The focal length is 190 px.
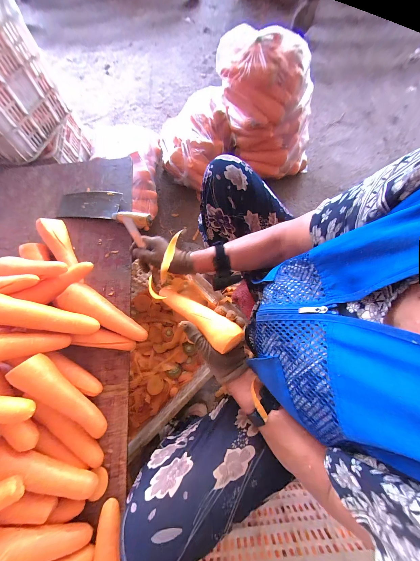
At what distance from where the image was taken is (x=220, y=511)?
26.4cm

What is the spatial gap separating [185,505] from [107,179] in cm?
70.1

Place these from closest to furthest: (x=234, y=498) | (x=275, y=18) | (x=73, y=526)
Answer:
1. (x=234, y=498)
2. (x=73, y=526)
3. (x=275, y=18)

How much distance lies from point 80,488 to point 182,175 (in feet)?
3.099

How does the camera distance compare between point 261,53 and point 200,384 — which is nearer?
point 200,384

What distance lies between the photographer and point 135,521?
0.257 m

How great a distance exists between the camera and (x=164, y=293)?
42.3cm

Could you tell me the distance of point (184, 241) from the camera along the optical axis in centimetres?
90.0

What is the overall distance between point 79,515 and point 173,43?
1.987 metres

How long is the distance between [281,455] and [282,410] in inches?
2.51

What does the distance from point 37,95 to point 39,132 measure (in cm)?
10.1

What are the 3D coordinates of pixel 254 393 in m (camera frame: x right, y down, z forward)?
(0.073, 0.187, 0.315)

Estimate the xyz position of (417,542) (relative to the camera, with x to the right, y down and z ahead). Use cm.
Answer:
(16.9, 21.3, 15.5)

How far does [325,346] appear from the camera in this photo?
0.235 m

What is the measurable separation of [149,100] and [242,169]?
1102 millimetres

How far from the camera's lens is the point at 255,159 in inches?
31.73

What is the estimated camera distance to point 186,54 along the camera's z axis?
1093 mm

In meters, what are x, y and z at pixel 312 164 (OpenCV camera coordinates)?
(0.507, -0.569, 0.940)

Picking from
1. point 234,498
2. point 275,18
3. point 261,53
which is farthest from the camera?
point 275,18

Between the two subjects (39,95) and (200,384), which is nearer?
(200,384)

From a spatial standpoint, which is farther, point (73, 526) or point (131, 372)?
point (131, 372)

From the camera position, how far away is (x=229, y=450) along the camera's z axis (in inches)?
12.07

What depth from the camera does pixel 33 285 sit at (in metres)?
0.373
